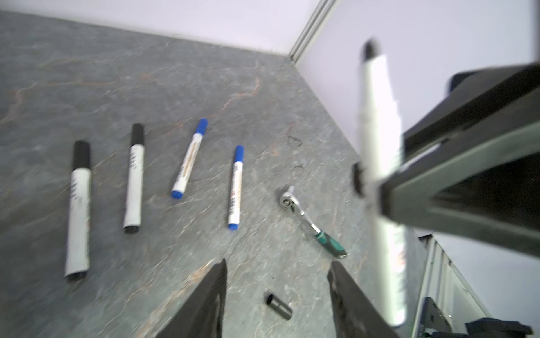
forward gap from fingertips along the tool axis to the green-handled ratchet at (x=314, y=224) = 0.19 m
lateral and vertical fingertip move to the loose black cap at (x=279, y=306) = right 0.01 m, down 0.17 m
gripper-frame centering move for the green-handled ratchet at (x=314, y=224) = right 0.07 m, down 0.14 m
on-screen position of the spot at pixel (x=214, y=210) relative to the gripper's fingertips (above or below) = above
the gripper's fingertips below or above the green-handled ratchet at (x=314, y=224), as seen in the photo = below
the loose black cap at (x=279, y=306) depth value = 0.24 m
